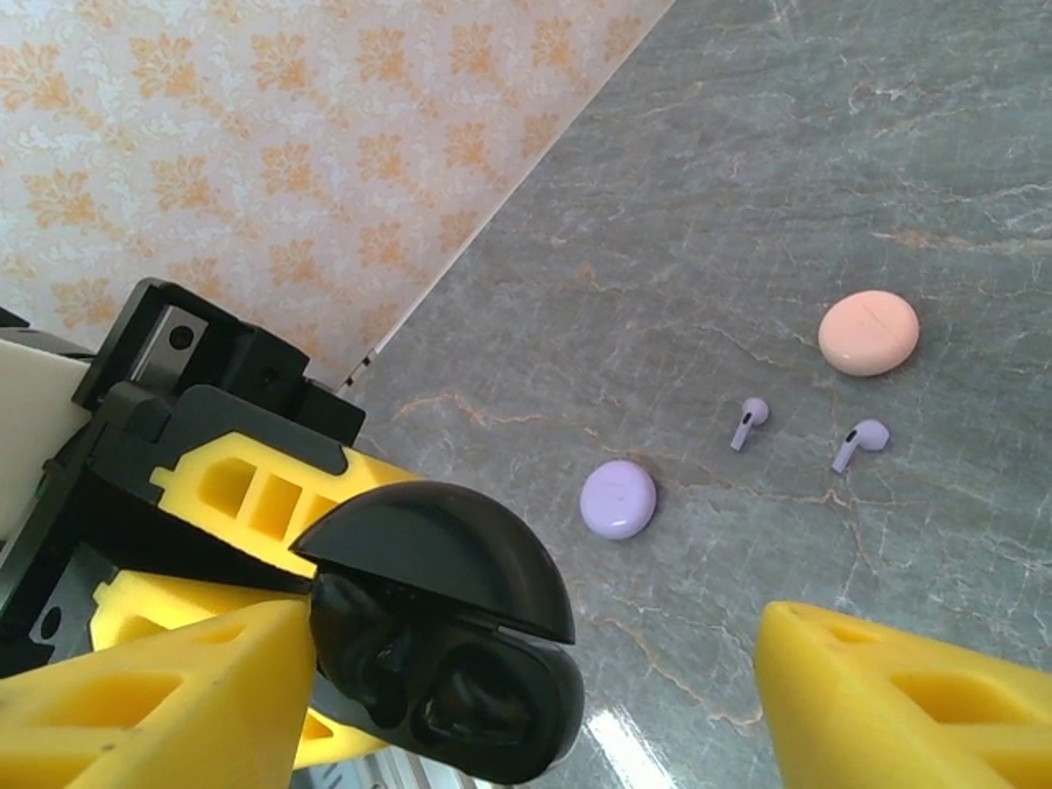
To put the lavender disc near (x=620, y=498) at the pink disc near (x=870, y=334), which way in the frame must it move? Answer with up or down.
up

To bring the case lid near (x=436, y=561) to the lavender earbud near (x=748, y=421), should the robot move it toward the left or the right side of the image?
right

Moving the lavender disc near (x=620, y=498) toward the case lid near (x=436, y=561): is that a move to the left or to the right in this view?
left

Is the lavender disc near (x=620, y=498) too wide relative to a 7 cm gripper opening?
no

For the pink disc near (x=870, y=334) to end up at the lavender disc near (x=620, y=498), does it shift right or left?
left

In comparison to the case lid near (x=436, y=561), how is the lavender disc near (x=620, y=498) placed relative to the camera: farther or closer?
farther

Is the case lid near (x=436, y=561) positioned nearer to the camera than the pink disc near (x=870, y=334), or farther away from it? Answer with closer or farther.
closer

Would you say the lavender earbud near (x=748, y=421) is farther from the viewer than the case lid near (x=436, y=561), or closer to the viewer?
farther

